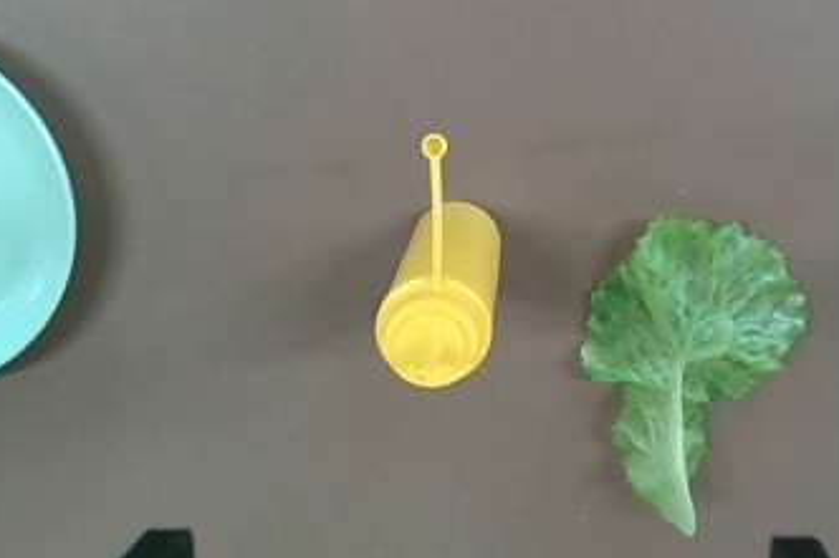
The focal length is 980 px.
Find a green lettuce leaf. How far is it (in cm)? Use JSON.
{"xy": [698, 314], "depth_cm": 53.1}
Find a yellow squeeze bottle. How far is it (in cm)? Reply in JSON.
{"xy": [435, 319], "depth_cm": 38.7}
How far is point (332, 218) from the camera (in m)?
0.530
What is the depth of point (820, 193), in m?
0.534
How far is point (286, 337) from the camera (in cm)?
54.5
